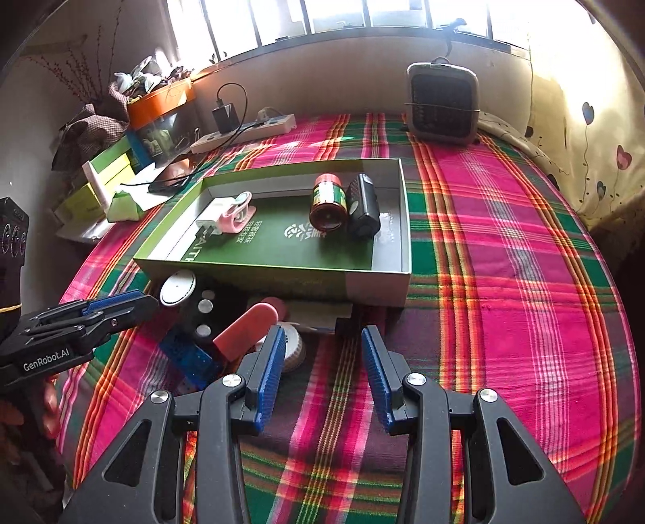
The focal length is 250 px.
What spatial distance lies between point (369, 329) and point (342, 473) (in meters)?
0.081

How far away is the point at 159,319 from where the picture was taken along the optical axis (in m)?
0.185

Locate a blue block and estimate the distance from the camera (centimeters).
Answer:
(188, 357), 14.3 centimeters

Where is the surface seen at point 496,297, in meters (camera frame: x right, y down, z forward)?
(0.126, 0.019, 0.145)

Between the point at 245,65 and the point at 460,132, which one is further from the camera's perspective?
the point at 245,65

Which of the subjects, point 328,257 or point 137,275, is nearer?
point 328,257

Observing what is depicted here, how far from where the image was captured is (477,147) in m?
0.311

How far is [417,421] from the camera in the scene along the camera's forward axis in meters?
0.061

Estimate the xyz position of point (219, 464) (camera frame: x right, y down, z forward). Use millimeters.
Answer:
(-25, 47, 43)

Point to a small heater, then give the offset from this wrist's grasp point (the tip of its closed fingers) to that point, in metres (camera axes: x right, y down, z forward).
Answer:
[441, 102], offset (0.177, -0.285, 0.145)

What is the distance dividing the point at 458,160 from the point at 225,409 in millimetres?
366

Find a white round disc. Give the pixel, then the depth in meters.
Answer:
(178,285), 0.164 meters

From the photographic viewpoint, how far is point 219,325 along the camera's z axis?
15.8 centimetres

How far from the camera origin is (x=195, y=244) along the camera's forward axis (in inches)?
9.49

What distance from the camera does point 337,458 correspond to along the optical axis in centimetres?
10.3

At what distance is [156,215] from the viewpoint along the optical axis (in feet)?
1.060

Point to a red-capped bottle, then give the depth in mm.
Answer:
(328, 202), 193 mm

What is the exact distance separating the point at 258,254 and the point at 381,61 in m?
0.516

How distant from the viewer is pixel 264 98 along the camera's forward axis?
528 millimetres

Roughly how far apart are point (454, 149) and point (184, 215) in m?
0.387

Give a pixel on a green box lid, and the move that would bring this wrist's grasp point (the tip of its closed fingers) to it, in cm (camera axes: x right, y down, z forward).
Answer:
(375, 283), offset (3.0, -2.9, 1.2)

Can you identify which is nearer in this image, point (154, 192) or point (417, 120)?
point (417, 120)
